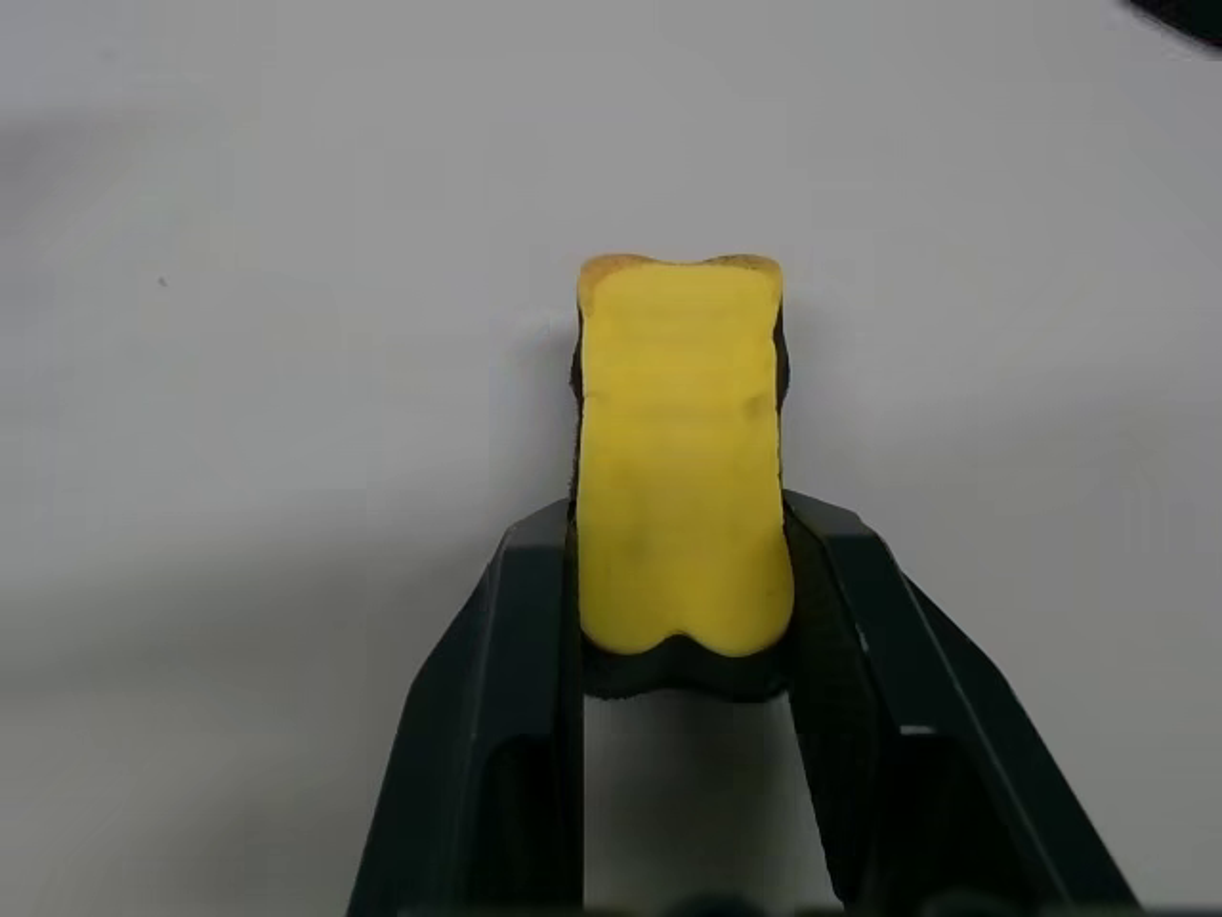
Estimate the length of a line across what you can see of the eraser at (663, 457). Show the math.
Physical size ~ 2.5 cm
Edges: (579, 457), (779, 457)
Apparent size = 779 - 579 = 200 px
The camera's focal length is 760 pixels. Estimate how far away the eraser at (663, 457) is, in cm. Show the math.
Distance = focal length * physical size / apparent size = 760 * 2.5 / 200 = 9.5 cm
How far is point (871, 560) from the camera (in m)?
0.076
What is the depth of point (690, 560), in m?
0.088
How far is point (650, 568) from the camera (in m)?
0.088
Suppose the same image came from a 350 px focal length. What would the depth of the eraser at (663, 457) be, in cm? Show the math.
Distance = focal length * physical size / apparent size = 350 * 2.5 / 200 = 4.4 cm
